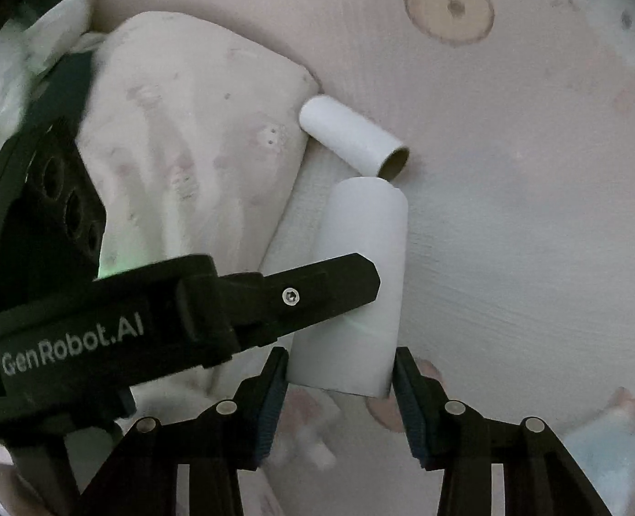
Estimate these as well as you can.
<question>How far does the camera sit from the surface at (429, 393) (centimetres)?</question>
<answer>Around 8.5 cm.</answer>
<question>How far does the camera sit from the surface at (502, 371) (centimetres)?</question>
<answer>Around 16.9 cm.</answer>
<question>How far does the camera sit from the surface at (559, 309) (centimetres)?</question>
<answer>Around 15.9 cm.</answer>
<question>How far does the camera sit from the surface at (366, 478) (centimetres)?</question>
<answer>Around 18.9 cm.</answer>
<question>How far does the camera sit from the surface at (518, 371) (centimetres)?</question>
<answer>Around 16.3 cm.</answer>
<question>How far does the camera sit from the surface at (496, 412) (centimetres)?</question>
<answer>Around 16.1 cm.</answer>
